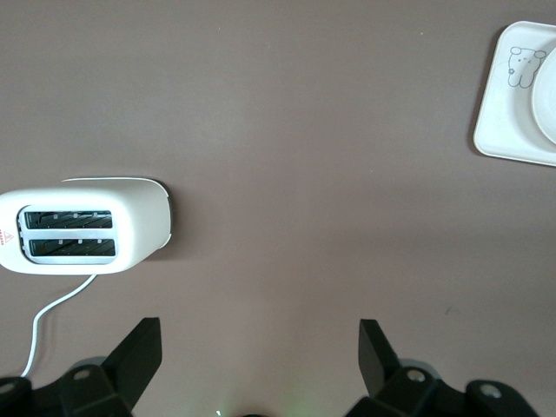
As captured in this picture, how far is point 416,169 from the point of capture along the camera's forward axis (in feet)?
1.994

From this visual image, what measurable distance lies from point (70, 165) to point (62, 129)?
0.219 ft

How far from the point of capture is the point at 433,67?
57.5 cm

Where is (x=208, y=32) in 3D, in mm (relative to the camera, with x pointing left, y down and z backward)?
(124, -308, -573)

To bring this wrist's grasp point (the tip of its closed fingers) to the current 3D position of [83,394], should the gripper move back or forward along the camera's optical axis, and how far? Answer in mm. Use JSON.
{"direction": "back", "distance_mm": 67}

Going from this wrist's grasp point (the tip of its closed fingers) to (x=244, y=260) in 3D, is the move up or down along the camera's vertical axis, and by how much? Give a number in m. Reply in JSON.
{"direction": "down", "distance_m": 0.030}

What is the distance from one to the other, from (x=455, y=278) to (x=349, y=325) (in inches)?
8.77

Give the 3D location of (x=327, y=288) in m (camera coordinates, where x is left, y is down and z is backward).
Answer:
(-0.092, 0.149, -0.653)

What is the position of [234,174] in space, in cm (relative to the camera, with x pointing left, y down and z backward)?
(8.5, -7.0, -61.7)

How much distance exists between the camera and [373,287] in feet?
2.135

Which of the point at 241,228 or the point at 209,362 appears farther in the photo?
the point at 209,362

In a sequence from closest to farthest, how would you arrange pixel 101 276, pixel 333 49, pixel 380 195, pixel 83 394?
pixel 83 394 → pixel 333 49 → pixel 380 195 → pixel 101 276

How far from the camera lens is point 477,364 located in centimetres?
67.4

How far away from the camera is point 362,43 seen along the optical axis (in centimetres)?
57.1

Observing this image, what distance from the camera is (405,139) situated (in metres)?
0.598

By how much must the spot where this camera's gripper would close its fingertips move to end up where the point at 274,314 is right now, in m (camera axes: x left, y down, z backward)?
(0.001, 0.139, -0.501)

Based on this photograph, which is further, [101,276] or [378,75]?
[101,276]

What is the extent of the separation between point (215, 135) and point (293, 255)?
0.873ft

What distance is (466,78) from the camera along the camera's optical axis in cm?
57.7

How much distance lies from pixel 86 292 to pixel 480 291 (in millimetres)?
775

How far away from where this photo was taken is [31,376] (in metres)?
0.703

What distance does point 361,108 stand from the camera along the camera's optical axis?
590mm

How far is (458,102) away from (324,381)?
1.948ft

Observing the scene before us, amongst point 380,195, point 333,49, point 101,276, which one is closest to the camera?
point 333,49

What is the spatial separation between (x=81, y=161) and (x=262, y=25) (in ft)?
1.340

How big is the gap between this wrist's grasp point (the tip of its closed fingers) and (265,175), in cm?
47.0

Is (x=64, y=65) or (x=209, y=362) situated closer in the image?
(x=64, y=65)
